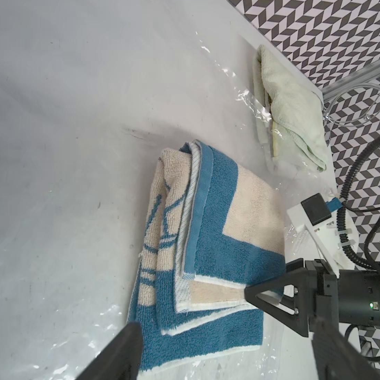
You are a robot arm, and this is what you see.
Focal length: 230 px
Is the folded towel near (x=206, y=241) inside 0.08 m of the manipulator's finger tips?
no

